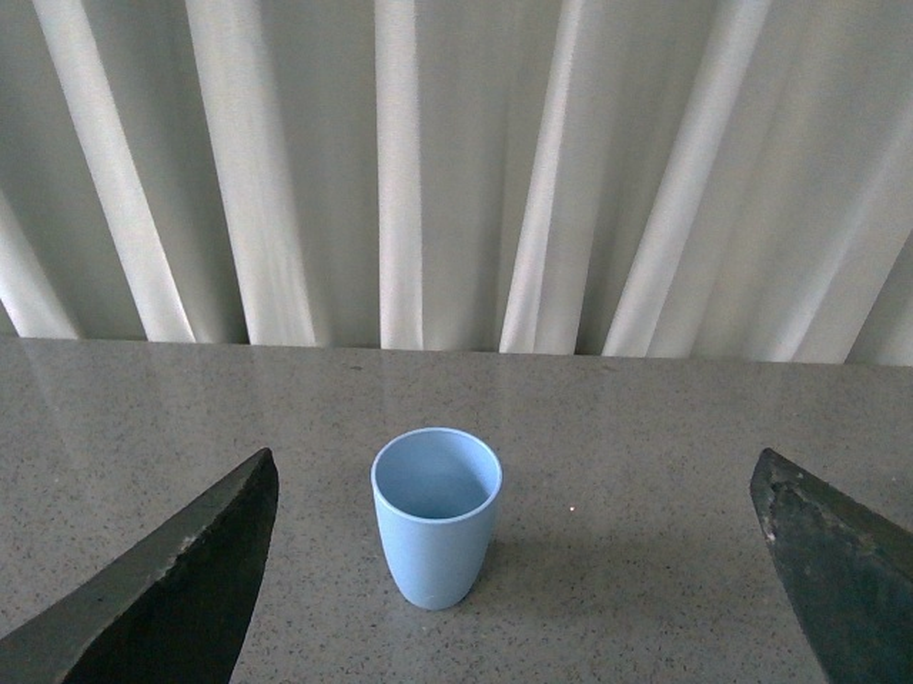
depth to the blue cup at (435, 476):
15.4 in
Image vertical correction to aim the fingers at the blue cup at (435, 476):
Down
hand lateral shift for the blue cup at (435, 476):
0.9 in to the left
